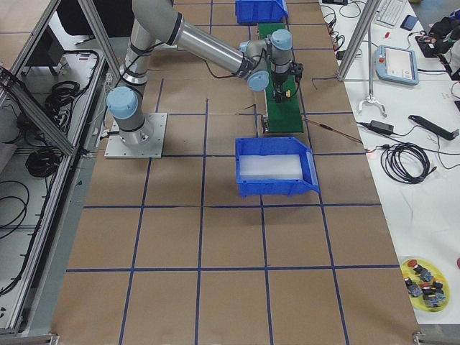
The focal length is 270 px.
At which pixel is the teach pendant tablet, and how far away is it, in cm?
(393, 64), 152.7 cm
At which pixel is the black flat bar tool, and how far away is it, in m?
(422, 122), 1.346 m
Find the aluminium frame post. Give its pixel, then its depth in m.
(369, 14), 1.098 m
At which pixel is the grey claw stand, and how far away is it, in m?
(371, 99), 1.419 m
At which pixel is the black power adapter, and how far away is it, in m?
(376, 126), 1.329 m
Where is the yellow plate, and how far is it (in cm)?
(426, 280), 96.8 cm
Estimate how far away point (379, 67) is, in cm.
150.8
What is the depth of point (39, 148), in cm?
196.4
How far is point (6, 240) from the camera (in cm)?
164.1
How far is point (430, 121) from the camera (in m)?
1.347
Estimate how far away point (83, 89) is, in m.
2.297
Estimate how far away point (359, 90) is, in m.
1.472
